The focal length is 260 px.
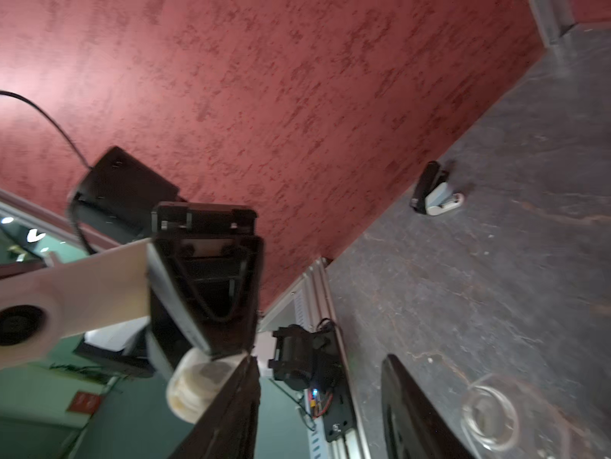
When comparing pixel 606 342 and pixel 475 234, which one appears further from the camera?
pixel 475 234

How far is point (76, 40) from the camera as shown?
44.9 centimetres

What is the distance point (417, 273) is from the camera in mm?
484

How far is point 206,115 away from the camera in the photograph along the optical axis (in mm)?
535

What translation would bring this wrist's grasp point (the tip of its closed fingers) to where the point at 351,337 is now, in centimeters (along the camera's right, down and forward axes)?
(9.2, 15.9, 44.0)

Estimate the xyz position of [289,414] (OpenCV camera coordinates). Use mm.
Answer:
(-34, 374, 567)

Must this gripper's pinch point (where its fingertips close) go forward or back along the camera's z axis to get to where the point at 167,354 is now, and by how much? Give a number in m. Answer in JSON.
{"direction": "forward", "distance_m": 0.063}

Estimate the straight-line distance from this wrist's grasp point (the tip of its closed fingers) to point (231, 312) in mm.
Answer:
58

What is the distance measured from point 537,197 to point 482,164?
0.127 meters

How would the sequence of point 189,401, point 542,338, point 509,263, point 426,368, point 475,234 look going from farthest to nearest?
point 475,234, point 426,368, point 509,263, point 542,338, point 189,401

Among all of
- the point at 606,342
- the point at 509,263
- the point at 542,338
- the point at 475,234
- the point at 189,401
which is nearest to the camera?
the point at 189,401

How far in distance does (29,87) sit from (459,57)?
2.730ft

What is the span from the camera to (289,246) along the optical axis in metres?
0.737

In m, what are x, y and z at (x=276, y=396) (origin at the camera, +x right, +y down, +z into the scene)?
(-0.068, 0.373, 0.627)

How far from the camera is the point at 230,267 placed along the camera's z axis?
0.152 m

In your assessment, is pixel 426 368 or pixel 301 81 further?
pixel 301 81

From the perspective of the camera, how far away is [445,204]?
0.492 m

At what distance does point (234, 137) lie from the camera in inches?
22.18

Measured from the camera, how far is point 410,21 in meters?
0.489

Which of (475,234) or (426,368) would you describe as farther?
(475,234)

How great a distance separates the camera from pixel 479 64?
1.783ft

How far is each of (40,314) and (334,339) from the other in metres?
0.500

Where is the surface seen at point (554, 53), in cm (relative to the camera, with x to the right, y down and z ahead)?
(48.6, -31.9, 47.3)

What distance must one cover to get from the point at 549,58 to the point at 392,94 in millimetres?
299

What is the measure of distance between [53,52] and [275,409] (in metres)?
0.780

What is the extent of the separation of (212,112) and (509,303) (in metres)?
0.602

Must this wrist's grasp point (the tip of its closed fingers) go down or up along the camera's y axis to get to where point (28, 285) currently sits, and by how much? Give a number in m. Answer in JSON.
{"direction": "up", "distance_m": 0.024}
